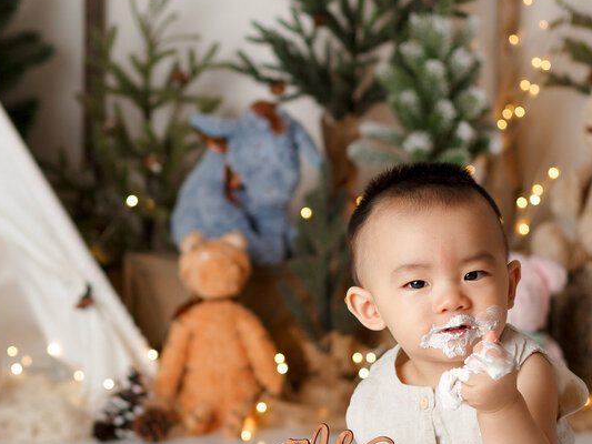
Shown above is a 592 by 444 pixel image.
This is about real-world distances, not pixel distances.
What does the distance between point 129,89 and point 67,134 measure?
52cm

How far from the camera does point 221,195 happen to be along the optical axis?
14.1 ft

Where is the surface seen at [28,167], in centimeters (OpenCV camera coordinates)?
(-82, -17, 399)

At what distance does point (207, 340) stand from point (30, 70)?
1.64m

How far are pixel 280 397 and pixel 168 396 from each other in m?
0.36

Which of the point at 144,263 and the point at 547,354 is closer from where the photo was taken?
the point at 547,354

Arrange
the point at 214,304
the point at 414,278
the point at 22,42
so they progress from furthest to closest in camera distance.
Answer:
the point at 22,42 > the point at 214,304 > the point at 414,278

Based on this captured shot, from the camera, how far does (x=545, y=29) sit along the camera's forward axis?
479 cm

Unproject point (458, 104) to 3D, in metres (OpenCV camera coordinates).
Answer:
(0.51, -0.37, 4.14)

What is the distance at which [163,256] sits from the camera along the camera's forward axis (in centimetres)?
441

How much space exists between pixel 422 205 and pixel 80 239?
2250mm

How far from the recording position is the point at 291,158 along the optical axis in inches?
170

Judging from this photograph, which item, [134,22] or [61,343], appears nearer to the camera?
[61,343]

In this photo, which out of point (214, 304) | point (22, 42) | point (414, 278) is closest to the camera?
point (414, 278)

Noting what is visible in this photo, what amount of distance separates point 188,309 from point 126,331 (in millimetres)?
206

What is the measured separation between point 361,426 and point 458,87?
222 cm

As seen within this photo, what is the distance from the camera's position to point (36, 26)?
5020 millimetres

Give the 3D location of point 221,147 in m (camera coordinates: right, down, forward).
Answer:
(-0.25, -0.25, 4.35)

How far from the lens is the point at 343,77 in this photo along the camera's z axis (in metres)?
4.50

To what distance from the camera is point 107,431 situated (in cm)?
378

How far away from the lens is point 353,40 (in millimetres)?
4481

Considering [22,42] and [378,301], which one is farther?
[22,42]

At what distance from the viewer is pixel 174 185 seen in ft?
15.1
